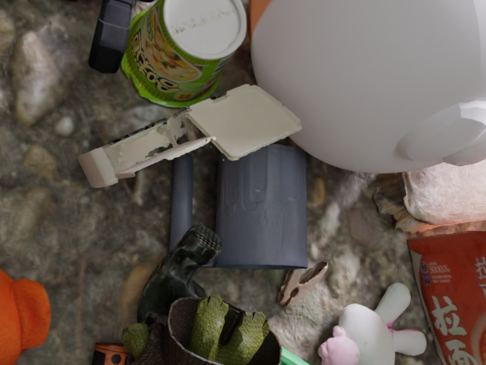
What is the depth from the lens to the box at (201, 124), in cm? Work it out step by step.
Edge pixels: (90, 185), (282, 104)
Actual size parallel to the image plane: about 16.4 cm
Size in pixels = sqrt((282 - 90)^2 + (185 - 104)^2) = 208 px
Focal length: about 720 px
Distance = focal length * actual size / size in pixels = 720 * 16.4 / 208 = 56.8 cm
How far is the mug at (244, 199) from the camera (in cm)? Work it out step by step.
Edge pixels: (171, 206), (306, 206)
Actual size parallel to the image plane: about 12.0 cm
Size in pixels = 306 - 171 = 135 px
Distance = focal length * actual size / size in pixels = 720 * 12.0 / 135 = 64.0 cm
